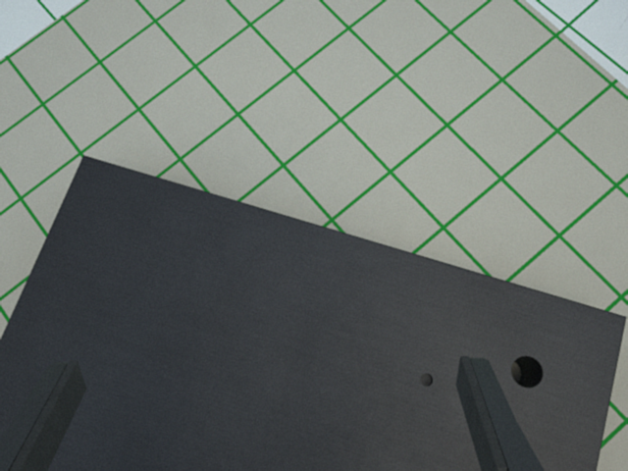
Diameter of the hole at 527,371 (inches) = 0.4
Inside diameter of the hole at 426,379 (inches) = 0.2
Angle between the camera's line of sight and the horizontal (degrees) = 75
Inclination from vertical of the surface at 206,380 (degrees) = 90
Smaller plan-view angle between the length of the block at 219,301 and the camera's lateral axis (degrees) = 18
